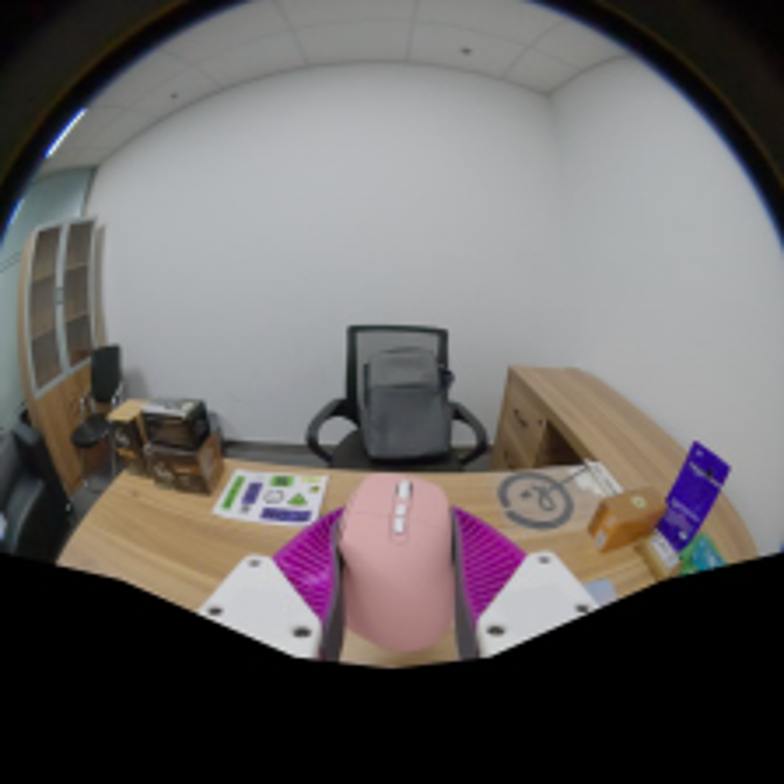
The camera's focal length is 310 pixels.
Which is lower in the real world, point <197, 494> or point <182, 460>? Point <197, 494>.
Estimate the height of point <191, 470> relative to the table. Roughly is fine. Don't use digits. Fifty-nine millimetres.
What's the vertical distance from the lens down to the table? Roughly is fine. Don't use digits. Three hundred eighty-five millimetres.
